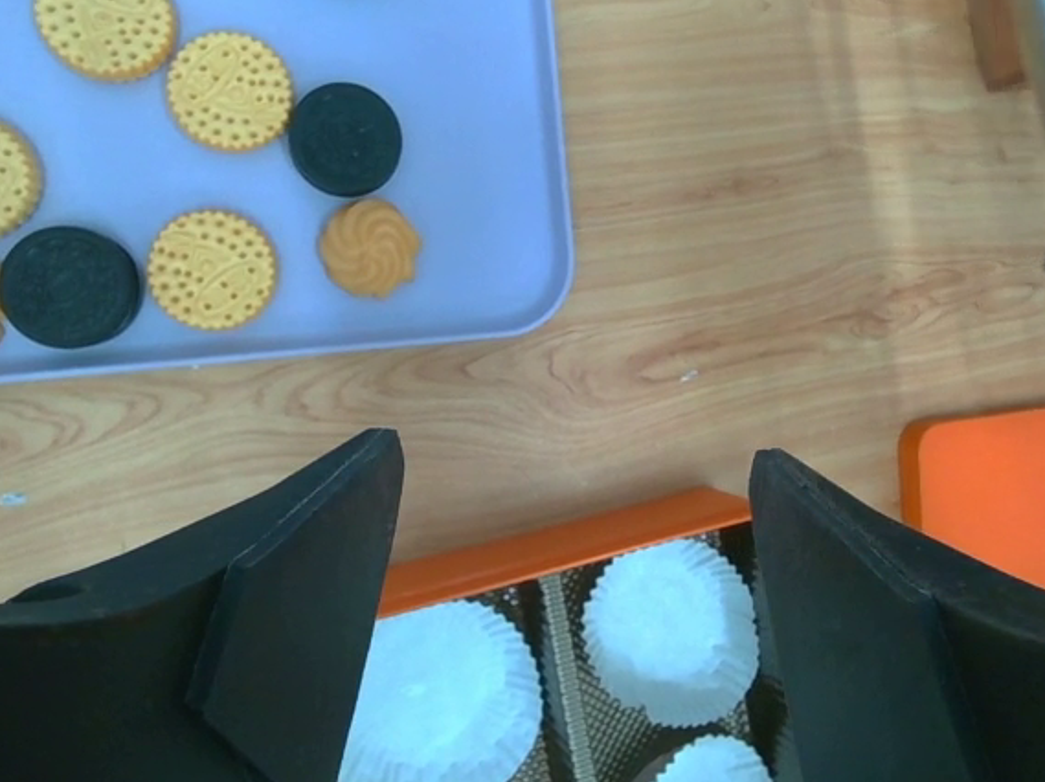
If the cookies were pushed directly away from the centre of the photo, which way would it move in the image, right or left?
A: left
B: right
A
To approach the cookies, should a gripper at the image's centre head left or right in the picture?
A: right
B: left
B
